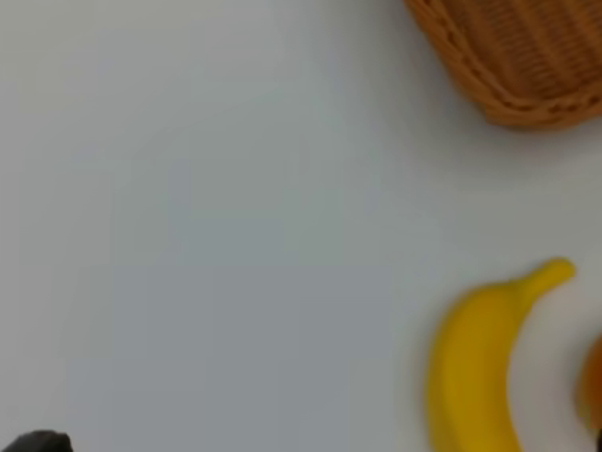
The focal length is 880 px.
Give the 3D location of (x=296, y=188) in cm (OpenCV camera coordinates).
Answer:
(-0.2, -1.9, 46.3)

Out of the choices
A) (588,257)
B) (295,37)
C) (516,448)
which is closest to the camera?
(516,448)

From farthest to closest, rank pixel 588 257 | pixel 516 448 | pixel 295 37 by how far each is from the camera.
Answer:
pixel 295 37 > pixel 588 257 > pixel 516 448

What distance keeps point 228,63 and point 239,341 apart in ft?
0.529

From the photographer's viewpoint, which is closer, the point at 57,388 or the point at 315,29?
the point at 57,388

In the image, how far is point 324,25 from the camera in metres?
0.503

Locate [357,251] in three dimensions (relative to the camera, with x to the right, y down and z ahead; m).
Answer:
(0.029, 0.013, 0.447)

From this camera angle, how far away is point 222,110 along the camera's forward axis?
484 millimetres

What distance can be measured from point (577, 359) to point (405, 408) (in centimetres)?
8.5

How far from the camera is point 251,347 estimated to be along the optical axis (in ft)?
1.407

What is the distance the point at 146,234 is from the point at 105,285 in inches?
1.31

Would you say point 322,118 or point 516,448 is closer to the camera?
point 516,448

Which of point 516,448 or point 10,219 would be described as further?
point 10,219

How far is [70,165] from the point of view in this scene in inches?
18.67

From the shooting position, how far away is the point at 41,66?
0.500 m

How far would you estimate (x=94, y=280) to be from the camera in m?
0.447

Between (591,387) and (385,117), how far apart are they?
6.92 inches

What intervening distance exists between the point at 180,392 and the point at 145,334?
3.5 cm

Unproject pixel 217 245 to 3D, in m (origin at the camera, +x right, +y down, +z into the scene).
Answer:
(-0.042, 0.010, 0.451)

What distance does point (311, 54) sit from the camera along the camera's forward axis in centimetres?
49.6

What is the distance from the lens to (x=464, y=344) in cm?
39.8

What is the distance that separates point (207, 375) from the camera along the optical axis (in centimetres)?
42.4

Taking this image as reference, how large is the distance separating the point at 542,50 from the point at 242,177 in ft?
0.569
